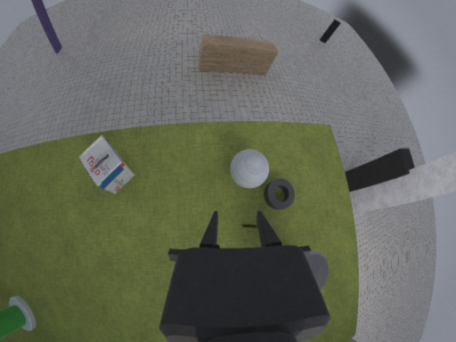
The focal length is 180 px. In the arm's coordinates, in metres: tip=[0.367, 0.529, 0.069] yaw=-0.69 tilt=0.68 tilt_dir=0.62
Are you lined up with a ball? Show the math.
Ball: at (249, 168)
Where the gripper would land if lowered straight down: (214, 219)
Error right in the image ≈ 0.045 m
Error up in the image ≈ 0.075 m
Image right, in the arm's axes = (cos(yaw), sin(yaw)) = (cos(-0.69), sin(-0.69)) = (0.771, -0.637)
Image up, in the arm's axes = (-sin(yaw), cos(yaw)) = (0.637, 0.771)
Move = error right * image right + error up * image up = 0.045 * (0.771, -0.637) + 0.075 * (0.637, 0.771) = (0.082, 0.029) m
Goal = tip + move = (0.367, 0.529) + (0.082, 0.029) = (0.449, 0.558) m
Length of the move = sqrt(0.082^2 + 0.029^2) = 0.087 m
Lined up (within 0.02 m)? 0.087 >= 0.02, so no
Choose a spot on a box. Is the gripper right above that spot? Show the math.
Box: at (109, 168)
Where the gripper would land if lowered straight down: (214, 219)
Error right in the image ≈ -0.163 m
Error up in the image ≈ 0.058 m
Image right, in the arm's axes = (cos(yaw), sin(yaw)) = (cos(-0.69), sin(-0.69)) = (0.771, -0.637)
Image up, in the arm's axes = (-sin(yaw), cos(yaw)) = (0.637, 0.771)
Move = error right * image right + error up * image up = -0.163 * (0.771, -0.637) + 0.058 * (0.637, 0.771) = (-0.089, 0.149) m
Goal = tip + move = (0.367, 0.529) + (-0.089, 0.149) = (0.278, 0.678) m
Length of the move = sqrt((-0.089)^2 + 0.149^2) = 0.174 m
Lined up (within 0.02 m)? 0.174 >= 0.02, so no
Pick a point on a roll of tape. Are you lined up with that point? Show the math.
Roll of tape: at (286, 191)
Where the gripper would land if lowered straight down: (214, 219)
Error right in the image ≈ 0.138 m
Error up in the image ≈ 0.051 m
Image right, in the arm's axes = (cos(yaw), sin(yaw)) = (cos(-0.69), sin(-0.69)) = (0.771, -0.637)
Image up, in the arm's axes = (-sin(yaw), cos(yaw)) = (0.637, 0.771)
Move = error right * image right + error up * image up = 0.138 * (0.771, -0.637) + 0.051 * (0.637, 0.771) = (0.139, -0.049) m
Goal = tip + move = (0.367, 0.529) + (0.139, -0.049) = (0.506, 0.480) m
Length of the move = sqrt(0.139^2 + (-0.049)^2) = 0.147 m
Lined up (within 0.02 m)? 0.147 >= 0.02, so no
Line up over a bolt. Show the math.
Bolt: at (102, 159)
Where the gripper would land if lowered straight down: (214, 219)
Error right in the image ≈ -0.174 m
Error up in the image ≈ 0.069 m
Image right, in the arm's axes = (cos(yaw), sin(yaw)) = (cos(-0.69), sin(-0.69)) = (0.771, -0.637)
Image up, in the arm's axes = (-sin(yaw), cos(yaw)) = (0.637, 0.771)
Move = error right * image right + error up * image up = -0.174 * (0.771, -0.637) + 0.069 * (0.637, 0.771) = (-0.090, 0.164) m
Goal = tip + move = (0.367, 0.529) + (-0.090, 0.164) = (0.277, 0.693) m
Length of the move = sqrt((-0.090)^2 + 0.164^2) = 0.187 m
Already lined up (within 0.02 m)? 0.187 >= 0.02, so no
